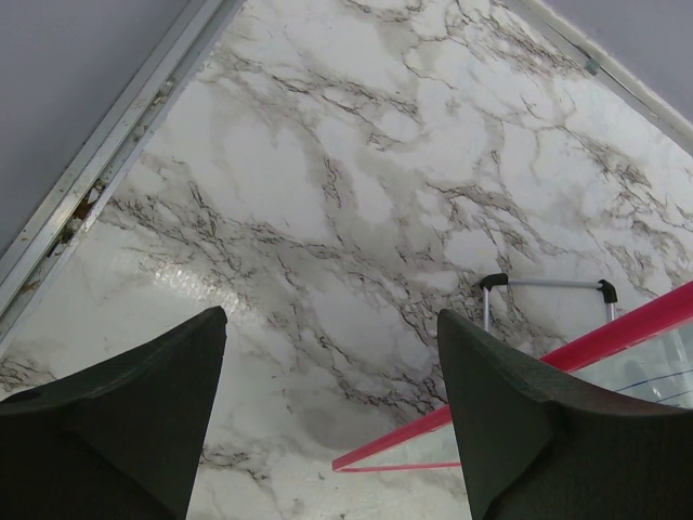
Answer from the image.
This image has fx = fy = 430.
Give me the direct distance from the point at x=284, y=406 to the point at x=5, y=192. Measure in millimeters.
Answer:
Just about 225 mm.
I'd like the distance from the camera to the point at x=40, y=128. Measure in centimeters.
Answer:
Estimated at 26.5 cm.
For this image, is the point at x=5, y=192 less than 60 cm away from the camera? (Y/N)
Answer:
Y
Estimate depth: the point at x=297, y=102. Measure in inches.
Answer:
13.1 in or so.
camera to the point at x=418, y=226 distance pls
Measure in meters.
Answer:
Close to 0.354 m.
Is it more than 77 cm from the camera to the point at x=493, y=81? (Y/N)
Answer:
N
